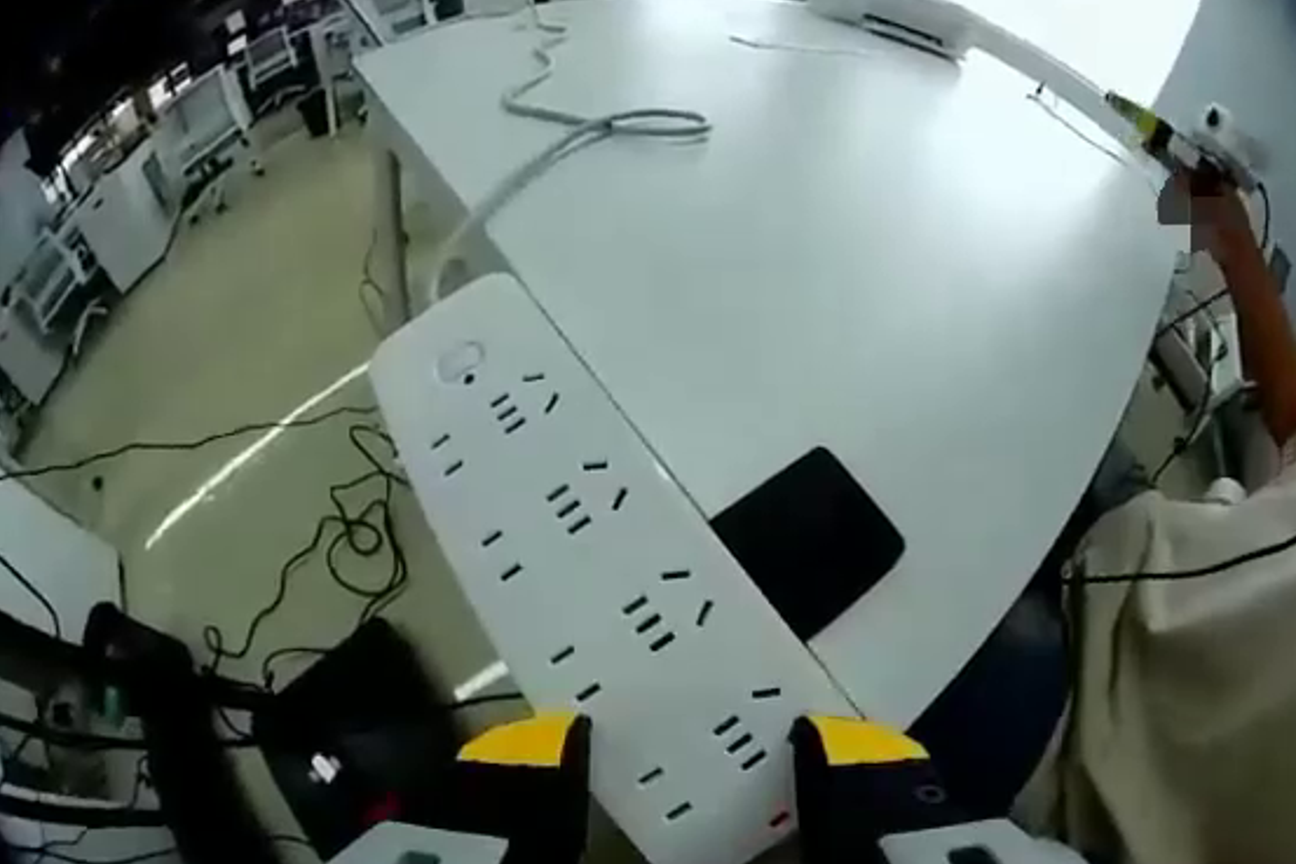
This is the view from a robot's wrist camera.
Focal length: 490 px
What's the minimum gripper opening that fits around the white power strip?
[A] 3.4 centimeters
[B] 7.1 centimeters

B

Depth of the white power strip from the viewer?
[A] 24.8 centimeters
[B] 7.3 centimeters
[C] 4.0 centimeters
[D] 13.5 centimeters

D

